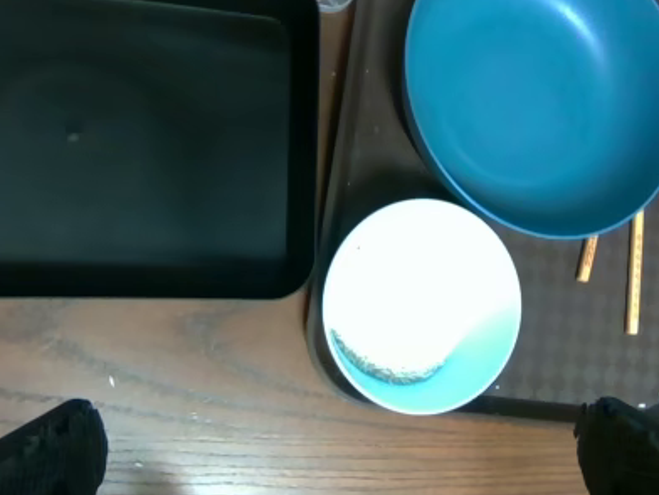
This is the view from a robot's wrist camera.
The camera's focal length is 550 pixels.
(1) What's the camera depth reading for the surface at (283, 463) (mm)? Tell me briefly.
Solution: 328 mm, roughly.
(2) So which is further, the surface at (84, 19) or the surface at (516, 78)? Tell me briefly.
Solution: My answer is the surface at (516, 78).
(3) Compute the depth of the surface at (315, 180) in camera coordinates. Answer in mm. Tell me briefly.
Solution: The camera is 320 mm from the surface at (315, 180).
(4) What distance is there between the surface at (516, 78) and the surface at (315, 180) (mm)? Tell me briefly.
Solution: Approximately 168 mm.
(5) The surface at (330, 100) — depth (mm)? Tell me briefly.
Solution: Maybe 344 mm.
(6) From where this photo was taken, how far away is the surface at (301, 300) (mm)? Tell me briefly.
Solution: I'd say 335 mm.
